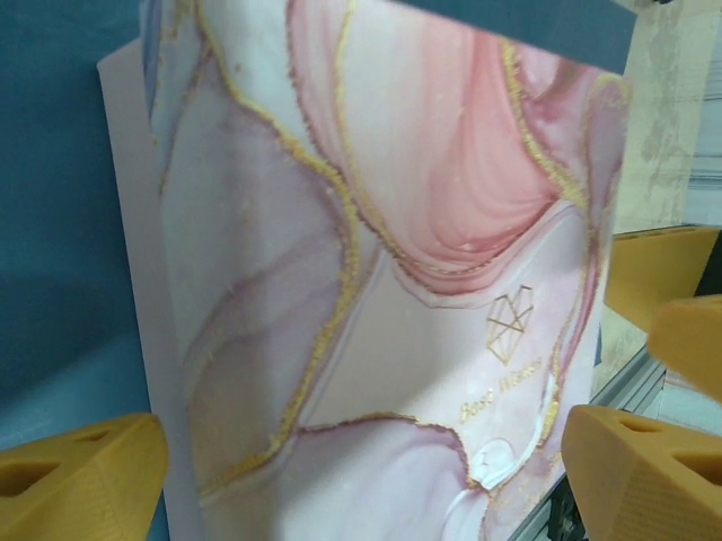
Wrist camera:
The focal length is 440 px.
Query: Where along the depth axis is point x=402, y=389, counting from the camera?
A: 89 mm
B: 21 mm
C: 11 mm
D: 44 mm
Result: A
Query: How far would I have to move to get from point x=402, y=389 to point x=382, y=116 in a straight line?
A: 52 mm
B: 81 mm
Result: A
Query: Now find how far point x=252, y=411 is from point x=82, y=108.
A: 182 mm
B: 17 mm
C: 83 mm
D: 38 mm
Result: C
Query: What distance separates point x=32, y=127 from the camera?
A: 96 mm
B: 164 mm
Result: A
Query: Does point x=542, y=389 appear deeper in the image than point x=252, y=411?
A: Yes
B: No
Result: A
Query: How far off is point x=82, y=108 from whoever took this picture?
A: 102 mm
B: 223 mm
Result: A
